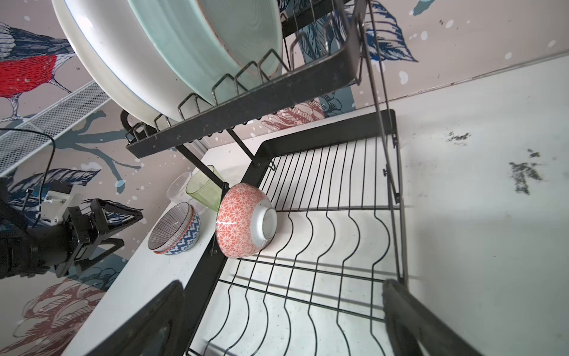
Is the surface at (215, 193) more distant from the camera than 83 cm? -> no
Okay, the dish rack near (246, 106) versus the surface at (181, 216): which one's closer to the camera? -> the dish rack near (246, 106)
i need the depth for the surface at (241, 223)
[cm] A rough figure will do. -> 29 cm
how far is it the surface at (72, 96) to the dish rack near (246, 106)
[cm] A rough figure will do. -> 67 cm
distance from camera to the surface at (410, 228)? [cm] A rough figure will do. -> 27 cm
Could you work out the distance between the surface at (241, 223) and the surface at (410, 228)? [cm] A rough figure will do. -> 23 cm
How far off is the surface at (467, 53) from whoever took this picture? [cm] A rough figure will do. -> 38 cm
